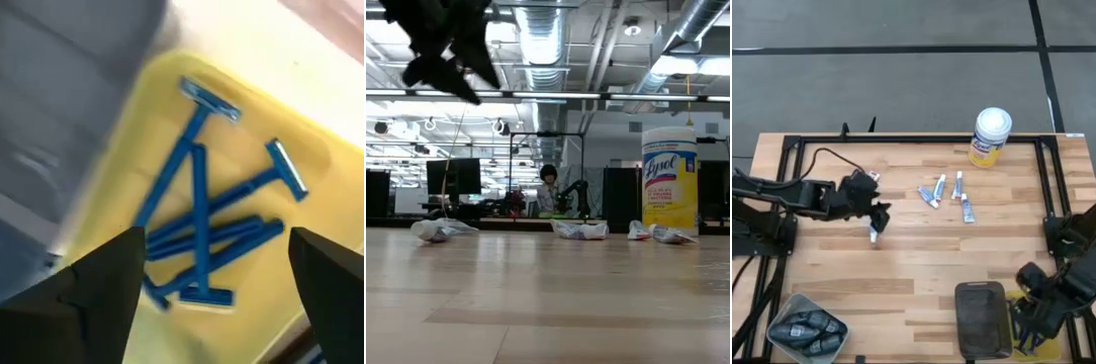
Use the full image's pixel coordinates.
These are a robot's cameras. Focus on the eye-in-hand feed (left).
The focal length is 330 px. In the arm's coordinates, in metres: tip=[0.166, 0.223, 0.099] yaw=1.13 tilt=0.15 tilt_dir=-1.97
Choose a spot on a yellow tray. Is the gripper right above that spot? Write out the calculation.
Yellow tray: at (338, 192)
Spot straight below the gripper: (229, 150)
Error right in the image ≈ 0.071 m
Error up in the image ≈ -0.025 m
Image right, in the arm's axes = (cos(yaw), sin(yaw)) = (cos(1.13), sin(1.13)) = (0.427, 0.904)
Image up, in the arm's axes = (-sin(yaw), cos(yaw)) = (-0.904, 0.427)
Move = error right × image right + error up × image up = 0.071 × (0.427, 0.904) + (-0.025) × (-0.904, 0.427) = (0.053, 0.054) m
Target = tip + move = (0.166, 0.223) + (0.053, 0.054) = (0.219, 0.277) m
Length of the move = √(0.053² + 0.054²) = 0.076 m
Lined up (within 0.02 m)? 0.076 ≥ 0.02, so no
